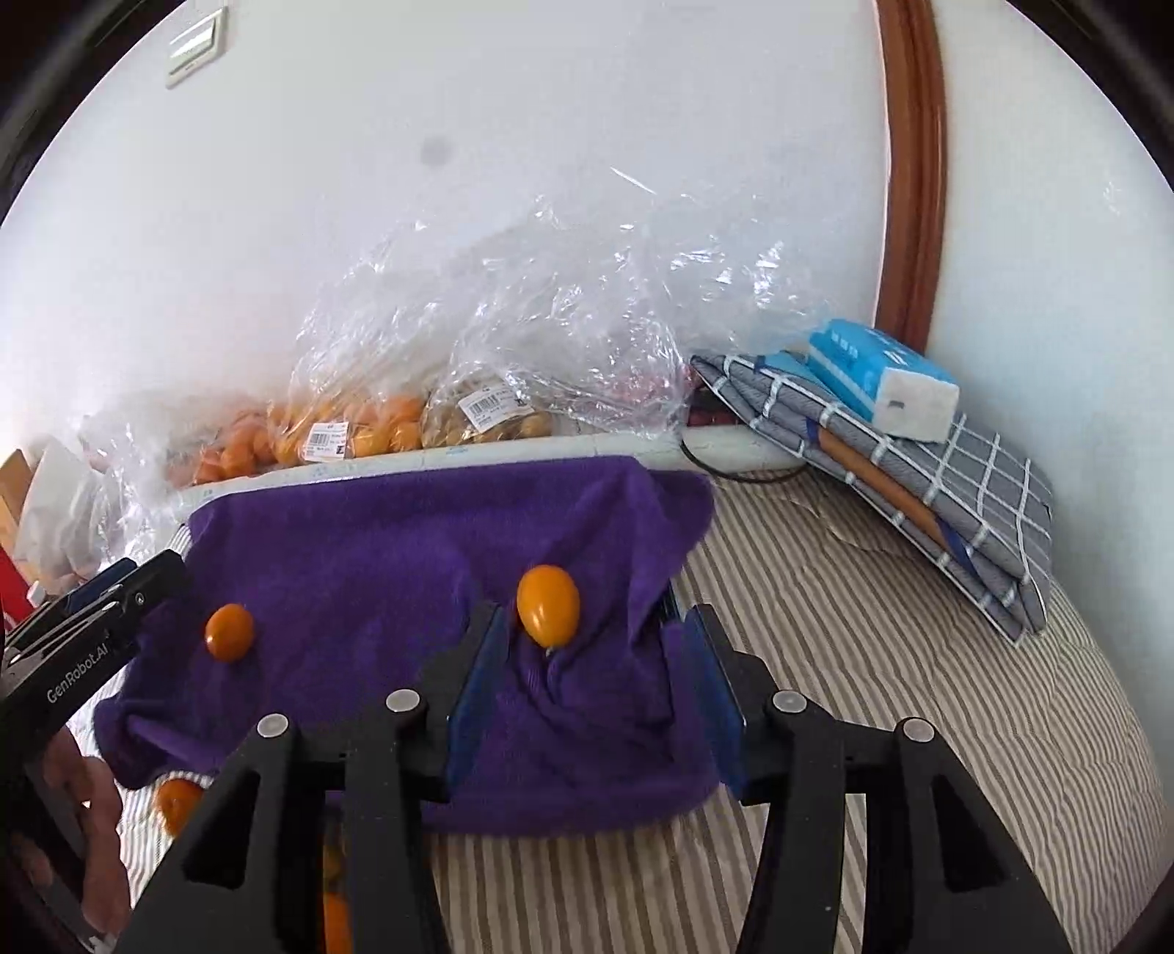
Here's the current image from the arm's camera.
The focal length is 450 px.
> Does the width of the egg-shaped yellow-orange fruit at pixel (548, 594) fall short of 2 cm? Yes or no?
no
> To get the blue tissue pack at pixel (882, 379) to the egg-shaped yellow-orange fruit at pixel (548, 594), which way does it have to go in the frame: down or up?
down
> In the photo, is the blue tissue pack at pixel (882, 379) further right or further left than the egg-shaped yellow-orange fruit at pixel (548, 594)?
right
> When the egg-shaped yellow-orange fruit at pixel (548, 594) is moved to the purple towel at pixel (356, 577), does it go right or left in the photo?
left
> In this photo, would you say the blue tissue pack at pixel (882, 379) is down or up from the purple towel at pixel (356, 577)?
up
